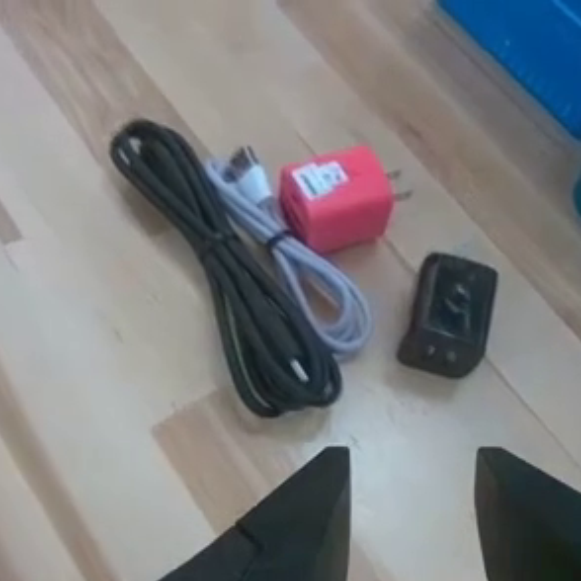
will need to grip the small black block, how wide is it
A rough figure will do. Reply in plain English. It measures about 3 cm.
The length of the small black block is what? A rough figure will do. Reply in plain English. My estimate is 5 cm.
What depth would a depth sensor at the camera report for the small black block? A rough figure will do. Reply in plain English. Around 25 cm.
